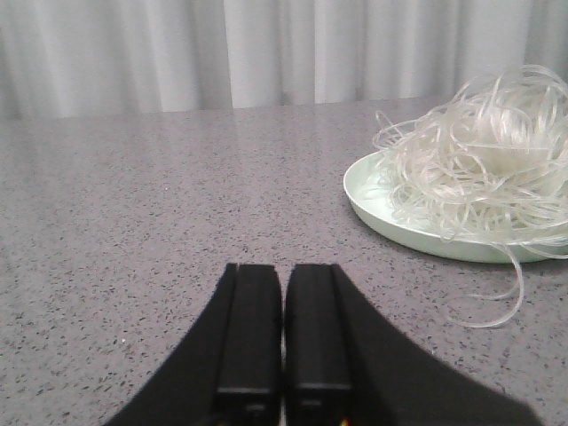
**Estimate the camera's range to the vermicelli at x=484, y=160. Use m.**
about 0.252 m

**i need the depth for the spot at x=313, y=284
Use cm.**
about 10.6 cm

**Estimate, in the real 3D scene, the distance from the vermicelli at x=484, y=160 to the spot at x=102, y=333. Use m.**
about 0.233 m

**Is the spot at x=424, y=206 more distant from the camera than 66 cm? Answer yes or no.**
no

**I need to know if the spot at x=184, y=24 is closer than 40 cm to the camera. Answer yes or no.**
no

